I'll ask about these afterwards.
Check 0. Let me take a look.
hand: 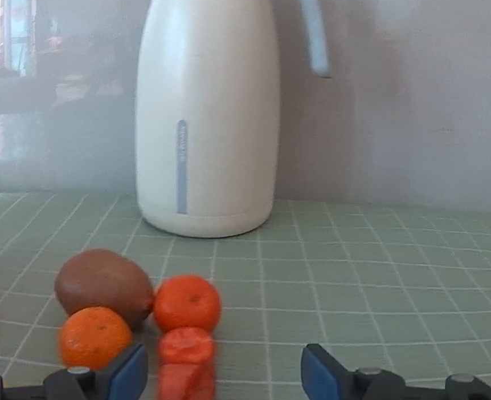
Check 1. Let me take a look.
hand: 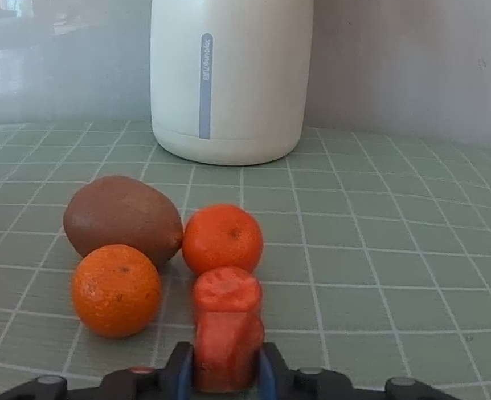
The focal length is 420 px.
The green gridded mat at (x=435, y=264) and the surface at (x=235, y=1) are 8.4 inches apart.
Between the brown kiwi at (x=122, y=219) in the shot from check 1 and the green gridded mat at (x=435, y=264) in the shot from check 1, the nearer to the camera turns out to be the brown kiwi.
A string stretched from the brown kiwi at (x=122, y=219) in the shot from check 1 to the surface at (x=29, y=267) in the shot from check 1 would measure 2.7 inches.
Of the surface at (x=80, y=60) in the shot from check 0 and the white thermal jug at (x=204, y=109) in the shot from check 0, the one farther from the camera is the surface at (x=80, y=60) in the shot from check 0.
